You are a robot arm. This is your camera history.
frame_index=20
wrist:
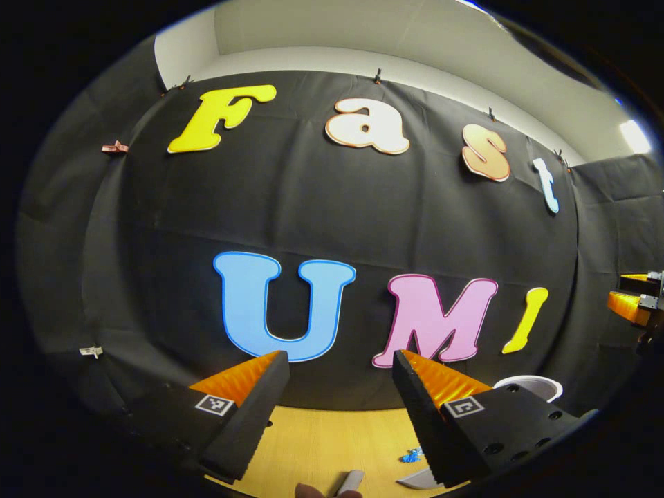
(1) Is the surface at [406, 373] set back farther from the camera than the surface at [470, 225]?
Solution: no
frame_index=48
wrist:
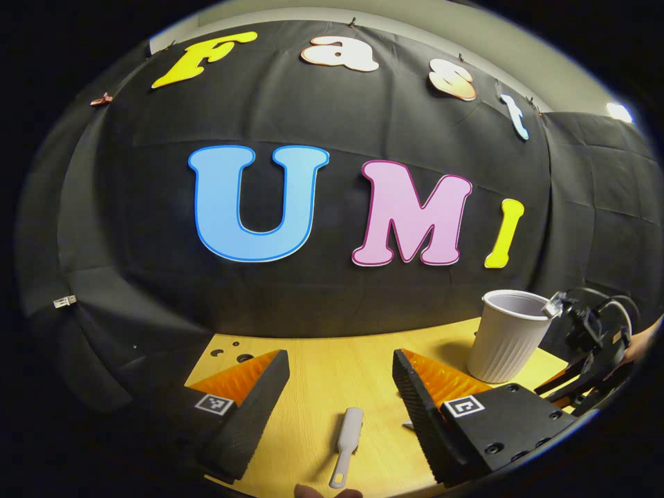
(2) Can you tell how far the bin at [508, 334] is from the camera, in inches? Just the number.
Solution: 12.7
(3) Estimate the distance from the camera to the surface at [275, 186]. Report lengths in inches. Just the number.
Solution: 16.4
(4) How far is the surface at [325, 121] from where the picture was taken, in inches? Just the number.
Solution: 15.9
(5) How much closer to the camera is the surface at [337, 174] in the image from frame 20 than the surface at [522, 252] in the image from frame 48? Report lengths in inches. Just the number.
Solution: 5.9
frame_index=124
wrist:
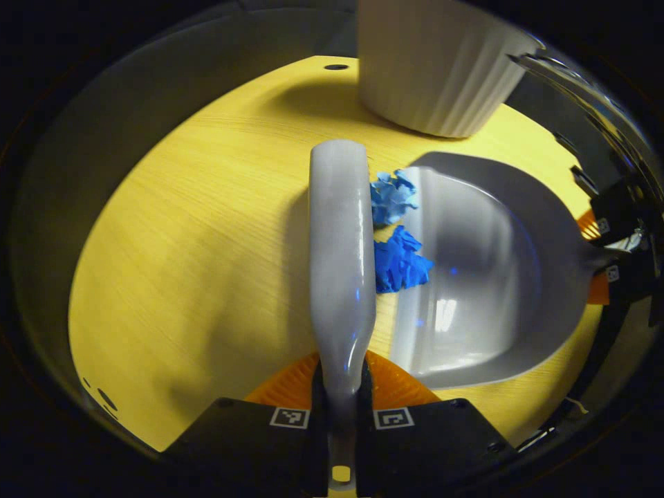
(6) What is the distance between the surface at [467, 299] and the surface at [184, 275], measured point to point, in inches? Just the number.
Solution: 9.6
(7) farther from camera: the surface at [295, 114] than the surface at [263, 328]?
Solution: yes
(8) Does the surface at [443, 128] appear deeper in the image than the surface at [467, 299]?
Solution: yes
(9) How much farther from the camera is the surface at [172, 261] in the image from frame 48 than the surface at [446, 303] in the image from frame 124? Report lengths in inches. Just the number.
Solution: 10.7
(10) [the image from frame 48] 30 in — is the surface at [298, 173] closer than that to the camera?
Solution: yes
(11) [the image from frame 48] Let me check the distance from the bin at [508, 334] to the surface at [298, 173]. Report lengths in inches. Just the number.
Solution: 23.2
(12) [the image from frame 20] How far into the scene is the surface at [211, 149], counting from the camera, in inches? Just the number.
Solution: 17.7
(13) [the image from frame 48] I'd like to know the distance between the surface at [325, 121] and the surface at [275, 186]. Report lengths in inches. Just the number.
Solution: 7.6
